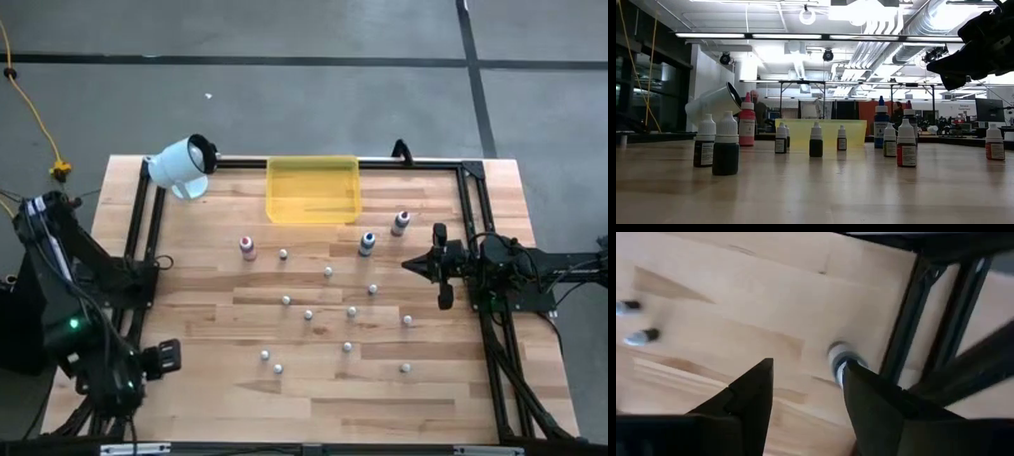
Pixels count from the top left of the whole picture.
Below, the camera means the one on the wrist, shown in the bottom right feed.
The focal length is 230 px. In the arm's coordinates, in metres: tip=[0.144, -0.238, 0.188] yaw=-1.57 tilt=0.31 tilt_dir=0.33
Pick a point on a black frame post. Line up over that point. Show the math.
Black frame post: at (909, 329)
Spot straight below the gripper: (815, 338)
Offset right in the image ≈ 0.116 m
Offset up in the image ≈ 0.012 m
Image right, in the arm's axes = (cos(yaw), sin(yaw)) = (cos(-1.57), sin(-1.57)) = (0.001, -1.000)
Image up, in the arm's axes = (-sin(yaw), cos(yaw)) = (1.000, 0.001)
Move = offset right * image right + offset up * image up = 0.116 * (0.001, -1.000) + 0.012 * (1.000, 0.001) = (0.012, -0.116) m
Goal = tip + move = (0.144, -0.238) + (0.012, -0.116) = (0.156, -0.354) m
Length of the move = sqrt(0.012^2 + (-0.116)^2) = 0.117 m
Lined up already (within 0.02 m)? 0.117 >= 0.02, so no
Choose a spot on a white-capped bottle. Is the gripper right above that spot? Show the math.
White-capped bottle: at (836, 353)
Spot straight below the gripper: (815, 338)
Offset right in the image ≈ 0.028 m
Offset up in the image ≈ -0.018 m
Image right, in the arm's axes = (cos(yaw), sin(yaw)) = (cos(-1.57), sin(-1.57)) = (0.001, -1.000)
Image up, in the arm's axes = (-sin(yaw), cos(yaw)) = (1.000, 0.001)
Move = offset right * image right + offset up * image up = 0.028 * (0.001, -1.000) + (-0.018) * (1.000, 0.001) = (-0.018, -0.028) m
Goal = tip + move = (0.144, -0.238) + (-0.018, -0.028) = (0.126, -0.266) m
Length of the move = sqrt((-0.018)^2 + (-0.028)^2) = 0.033 m
Lined up (within 0.02 m)? 0.033 >= 0.02, so no
